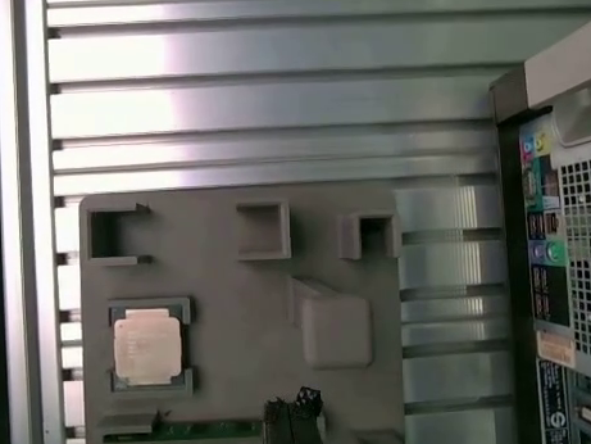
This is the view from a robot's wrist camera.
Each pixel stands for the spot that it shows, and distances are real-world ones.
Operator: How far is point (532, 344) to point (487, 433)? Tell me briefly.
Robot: Roughly 2.8 in.
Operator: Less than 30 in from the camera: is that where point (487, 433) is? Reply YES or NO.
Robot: YES
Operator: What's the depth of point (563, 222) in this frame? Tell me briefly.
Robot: The camera is 12.6 in from point (563, 222).
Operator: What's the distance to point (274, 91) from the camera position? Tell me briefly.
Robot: Somewhere near 14.2 in.
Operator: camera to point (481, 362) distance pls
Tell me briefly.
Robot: Close to 14.5 in.
